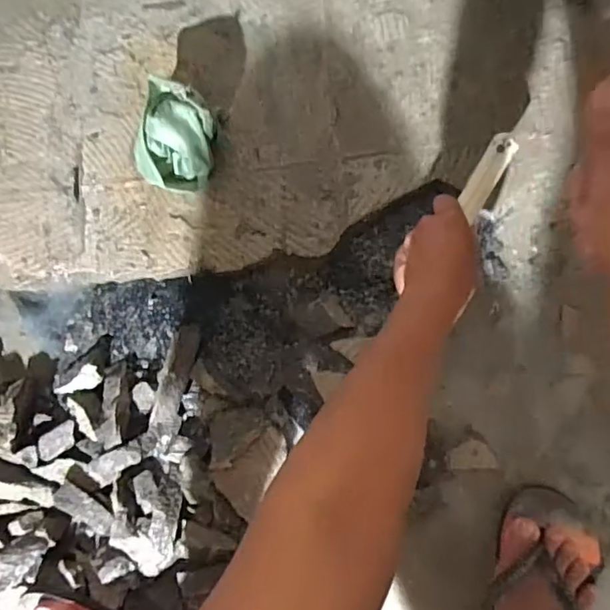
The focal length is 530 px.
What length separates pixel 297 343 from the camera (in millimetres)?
624

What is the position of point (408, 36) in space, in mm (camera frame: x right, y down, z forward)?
(116, -302, 592)

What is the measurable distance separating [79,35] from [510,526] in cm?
75.4

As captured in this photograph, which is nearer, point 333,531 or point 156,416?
point 333,531

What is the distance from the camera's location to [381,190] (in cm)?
59.2

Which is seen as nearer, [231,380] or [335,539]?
[335,539]

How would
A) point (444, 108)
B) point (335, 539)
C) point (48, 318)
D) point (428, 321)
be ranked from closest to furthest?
point (335, 539)
point (428, 321)
point (444, 108)
point (48, 318)

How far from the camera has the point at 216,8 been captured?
0.63m

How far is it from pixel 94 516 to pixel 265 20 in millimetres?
608

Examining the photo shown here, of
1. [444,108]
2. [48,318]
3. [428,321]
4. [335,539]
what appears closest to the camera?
[335,539]

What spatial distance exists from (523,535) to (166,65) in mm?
663

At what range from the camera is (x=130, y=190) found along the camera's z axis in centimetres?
63.2

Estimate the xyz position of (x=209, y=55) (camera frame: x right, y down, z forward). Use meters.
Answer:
(-0.114, -0.297, 0.627)

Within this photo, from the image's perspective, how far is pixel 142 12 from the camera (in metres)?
0.64

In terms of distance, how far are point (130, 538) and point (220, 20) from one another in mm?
618

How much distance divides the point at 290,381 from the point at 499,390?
23.8 centimetres

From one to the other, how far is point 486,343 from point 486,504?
0.593 ft

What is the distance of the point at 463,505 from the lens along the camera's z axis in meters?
0.59

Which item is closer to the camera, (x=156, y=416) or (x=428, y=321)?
(x=428, y=321)

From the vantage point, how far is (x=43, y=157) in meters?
0.65

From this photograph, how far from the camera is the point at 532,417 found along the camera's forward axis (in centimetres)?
58.3

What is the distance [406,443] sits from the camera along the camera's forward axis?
321mm

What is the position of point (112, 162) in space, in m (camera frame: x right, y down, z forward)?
(-0.232, -0.173, 0.636)
